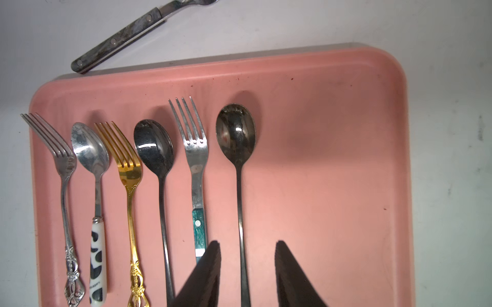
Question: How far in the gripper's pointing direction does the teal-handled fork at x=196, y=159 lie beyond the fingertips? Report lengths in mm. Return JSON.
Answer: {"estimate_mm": 94}

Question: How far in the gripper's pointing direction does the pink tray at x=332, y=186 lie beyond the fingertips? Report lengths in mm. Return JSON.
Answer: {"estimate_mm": 75}

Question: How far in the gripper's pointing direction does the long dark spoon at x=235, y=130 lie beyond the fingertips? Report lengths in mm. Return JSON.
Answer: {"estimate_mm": 86}

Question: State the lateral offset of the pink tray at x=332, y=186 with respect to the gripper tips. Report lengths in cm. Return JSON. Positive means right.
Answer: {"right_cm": 8.3}

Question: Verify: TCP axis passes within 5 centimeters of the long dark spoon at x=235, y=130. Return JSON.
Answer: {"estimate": true}

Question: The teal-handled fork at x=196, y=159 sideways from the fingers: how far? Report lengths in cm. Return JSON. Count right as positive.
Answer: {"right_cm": -5.3}

